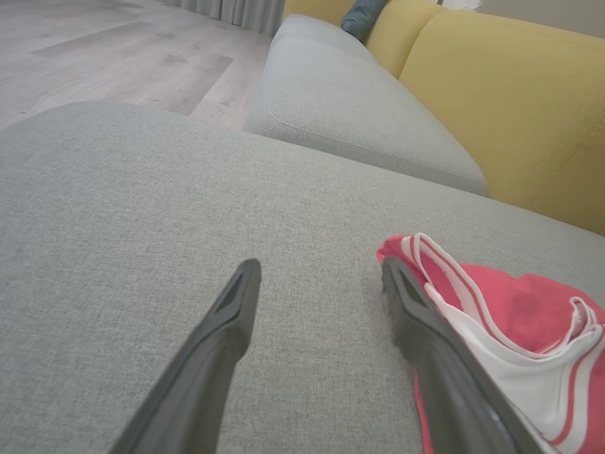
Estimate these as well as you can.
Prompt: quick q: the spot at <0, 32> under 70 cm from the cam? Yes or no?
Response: No.

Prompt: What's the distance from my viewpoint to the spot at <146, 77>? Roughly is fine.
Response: 149 cm.

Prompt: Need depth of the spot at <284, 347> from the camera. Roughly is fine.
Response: 19 cm.

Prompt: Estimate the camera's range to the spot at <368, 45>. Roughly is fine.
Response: 215 cm.

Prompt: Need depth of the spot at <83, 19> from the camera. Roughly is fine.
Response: 197 cm.

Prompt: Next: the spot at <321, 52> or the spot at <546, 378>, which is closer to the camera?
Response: The spot at <546, 378>.

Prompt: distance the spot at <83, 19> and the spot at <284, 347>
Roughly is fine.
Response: 263 cm.

